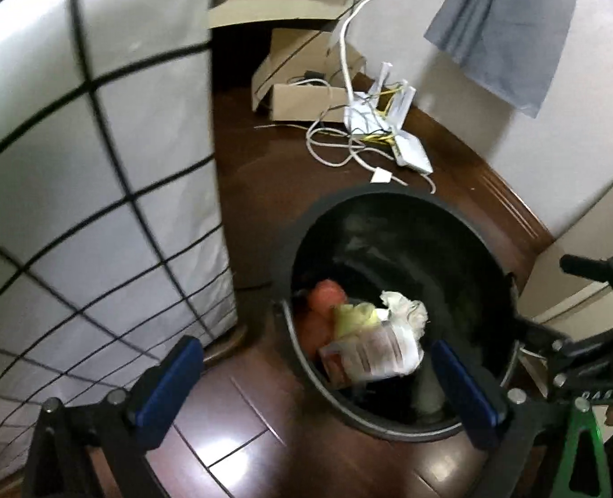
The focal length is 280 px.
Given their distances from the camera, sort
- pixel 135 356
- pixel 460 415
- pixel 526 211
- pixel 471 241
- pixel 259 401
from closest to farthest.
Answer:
1. pixel 460 415
2. pixel 135 356
3. pixel 471 241
4. pixel 259 401
5. pixel 526 211

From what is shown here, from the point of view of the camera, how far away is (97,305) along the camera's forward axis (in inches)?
3.56

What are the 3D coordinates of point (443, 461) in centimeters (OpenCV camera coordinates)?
(23.1, 35.9, 31.8)

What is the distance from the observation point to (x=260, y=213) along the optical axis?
525mm

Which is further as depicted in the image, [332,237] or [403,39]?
[403,39]

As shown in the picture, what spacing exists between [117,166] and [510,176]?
2.743 ft

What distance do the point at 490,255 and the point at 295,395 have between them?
321 mm

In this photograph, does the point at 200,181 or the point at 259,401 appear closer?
the point at 200,181

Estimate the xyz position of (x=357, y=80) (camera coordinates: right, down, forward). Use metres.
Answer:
(0.177, -0.596, 0.832)

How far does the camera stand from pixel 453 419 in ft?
0.515

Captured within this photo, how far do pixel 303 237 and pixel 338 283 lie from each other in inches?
6.30

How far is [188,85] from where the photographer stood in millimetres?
58

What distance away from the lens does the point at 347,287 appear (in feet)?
1.237

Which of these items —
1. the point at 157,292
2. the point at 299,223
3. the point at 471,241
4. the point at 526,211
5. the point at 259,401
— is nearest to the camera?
the point at 157,292

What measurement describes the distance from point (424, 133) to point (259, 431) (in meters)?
0.855

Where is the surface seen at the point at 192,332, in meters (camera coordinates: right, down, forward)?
(-0.083, 0.060, 0.182)

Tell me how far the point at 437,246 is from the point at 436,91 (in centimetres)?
61.6

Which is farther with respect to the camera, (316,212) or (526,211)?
(526,211)

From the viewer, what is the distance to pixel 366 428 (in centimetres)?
14.7

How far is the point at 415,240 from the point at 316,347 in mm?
174

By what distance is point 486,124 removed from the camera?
1.897 feet

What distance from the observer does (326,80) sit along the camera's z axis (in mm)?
755

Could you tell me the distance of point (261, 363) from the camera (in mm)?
382
